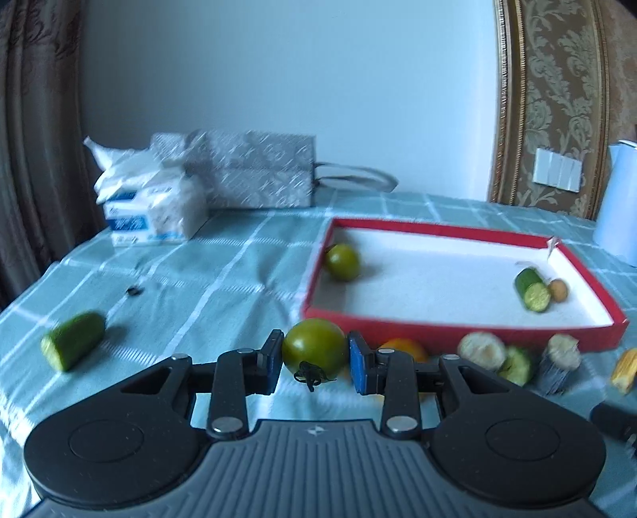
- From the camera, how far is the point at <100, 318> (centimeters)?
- The point at <100, 318> sits about 21 centimeters away.
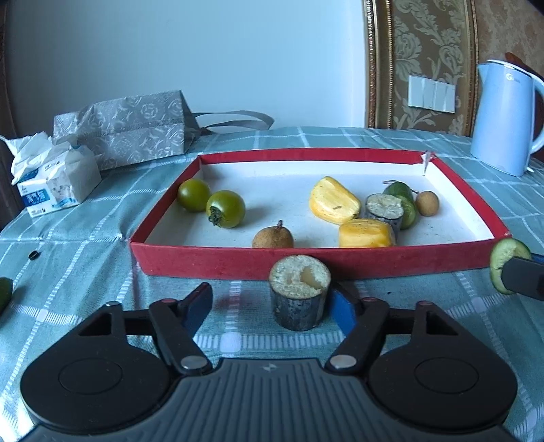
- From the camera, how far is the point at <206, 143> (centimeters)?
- The point at <206, 143> sits about 47 centimeters away.
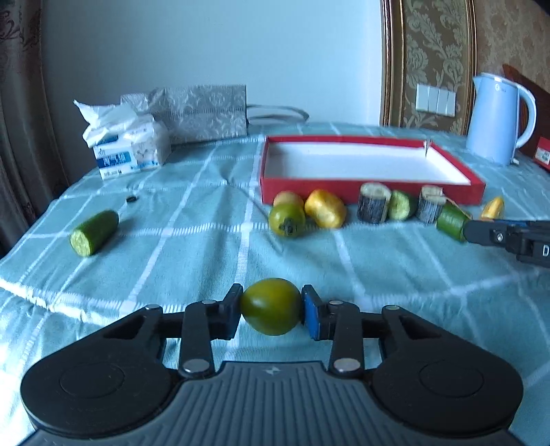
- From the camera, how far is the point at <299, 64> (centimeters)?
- The point at <299, 64> sits about 68 centimeters away.
